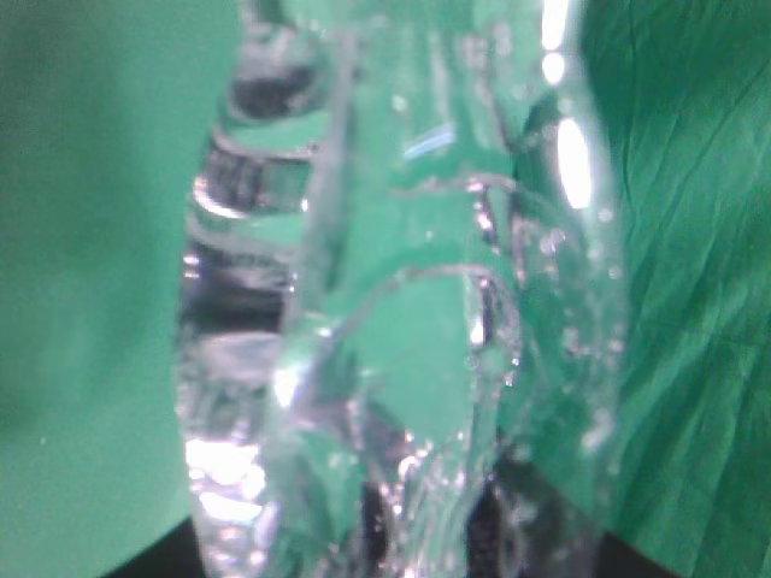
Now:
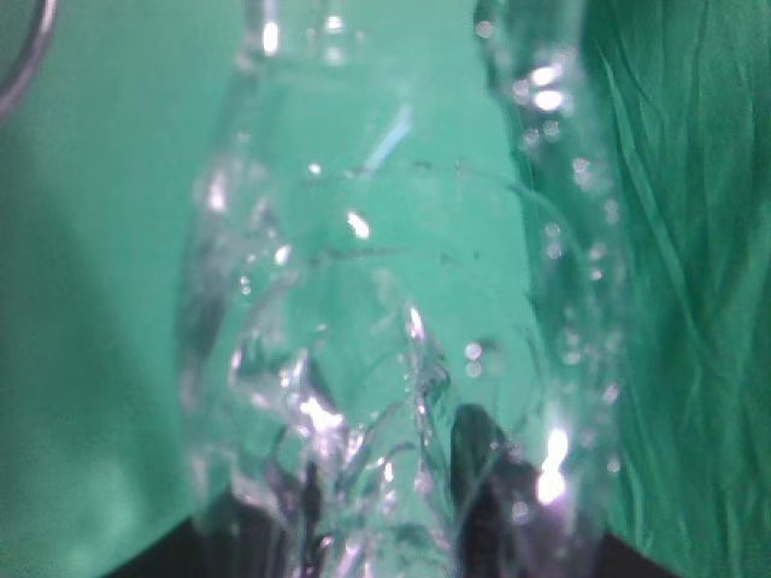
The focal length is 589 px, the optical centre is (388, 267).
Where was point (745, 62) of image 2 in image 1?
[721, 207]
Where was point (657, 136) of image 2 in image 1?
[622, 238]
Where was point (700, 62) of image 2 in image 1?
[685, 190]
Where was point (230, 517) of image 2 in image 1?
on the gripper
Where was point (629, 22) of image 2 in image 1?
[641, 129]
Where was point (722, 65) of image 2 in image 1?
[701, 202]
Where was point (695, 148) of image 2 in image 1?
[649, 262]
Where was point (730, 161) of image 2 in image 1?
[673, 287]
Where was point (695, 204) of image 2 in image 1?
[629, 310]
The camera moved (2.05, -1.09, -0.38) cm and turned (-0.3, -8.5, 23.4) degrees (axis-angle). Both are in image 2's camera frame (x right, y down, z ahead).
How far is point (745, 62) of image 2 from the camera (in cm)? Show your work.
In image 1: (721, 207)
Lens distortion: small
Corrected for the turn = (721, 207) rotated by (0.3, 8.5, -23.4) degrees = (786, 39)
Parallax in x = 786 - 745 = 41 px
Pixels from centre = 786 - 388 = 398 px
Depth = (focal length * move right - pixels from centre * move ahead) / parallax = (589 * 2.05 - 398 * (-0.38)) / 41 = (1207.45 - (-151.24)) / 41 = 1358.69 / 41 = 33.1 cm
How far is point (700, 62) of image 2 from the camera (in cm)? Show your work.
In image 1: (685, 190)
Lens distortion: small
Corrected for the turn = (685, 190) rotated by (0.3, 8.5, -23.4) degrees = (739, 40)
Parallax in x = 739 - 700 = 39 px
Pixels from centre = 739 - 388 = 351 px
Depth = (focal length * move right - pixels from centre * move ahead) / parallax = (589 * 2.05 - 351 * (-0.38)) / 39 = (1207.45 - (-133.38)) / 39 = 1340.83 / 39 = 34.4 cm
